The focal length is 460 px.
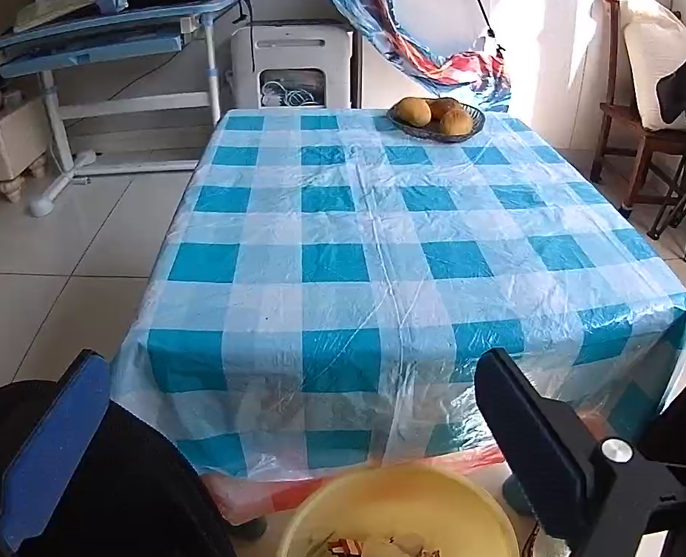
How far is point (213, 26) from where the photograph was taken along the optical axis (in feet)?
3.946

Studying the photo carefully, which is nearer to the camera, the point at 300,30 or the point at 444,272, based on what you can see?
the point at 444,272

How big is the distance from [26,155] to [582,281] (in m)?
1.620

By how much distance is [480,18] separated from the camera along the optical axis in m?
1.153

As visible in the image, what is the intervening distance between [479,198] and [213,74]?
104.8cm

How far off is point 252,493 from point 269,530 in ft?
0.771

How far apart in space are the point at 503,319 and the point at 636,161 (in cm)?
122.1

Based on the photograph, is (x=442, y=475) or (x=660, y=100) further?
(x=660, y=100)

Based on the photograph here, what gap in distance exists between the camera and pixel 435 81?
1.215 metres

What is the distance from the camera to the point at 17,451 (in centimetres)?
6.3

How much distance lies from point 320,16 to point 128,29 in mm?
645

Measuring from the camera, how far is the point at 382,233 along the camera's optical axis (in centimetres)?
42.3

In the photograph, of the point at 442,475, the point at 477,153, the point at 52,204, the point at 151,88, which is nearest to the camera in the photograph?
the point at 442,475

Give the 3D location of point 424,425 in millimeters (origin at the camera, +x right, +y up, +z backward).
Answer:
(68, -122, -359)

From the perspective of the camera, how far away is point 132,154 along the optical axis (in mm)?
1515

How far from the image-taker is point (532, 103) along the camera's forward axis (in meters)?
1.355

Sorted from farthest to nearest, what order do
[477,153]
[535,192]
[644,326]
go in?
[477,153] > [535,192] > [644,326]

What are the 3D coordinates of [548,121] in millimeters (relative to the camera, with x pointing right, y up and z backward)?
(730, 520, -1405)

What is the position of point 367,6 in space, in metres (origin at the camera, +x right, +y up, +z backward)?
(0.085, 0.738, -1.088)

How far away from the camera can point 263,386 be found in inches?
12.46

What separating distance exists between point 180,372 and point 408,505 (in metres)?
0.304

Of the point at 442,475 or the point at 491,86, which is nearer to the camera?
the point at 442,475

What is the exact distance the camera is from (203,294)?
0.342 meters
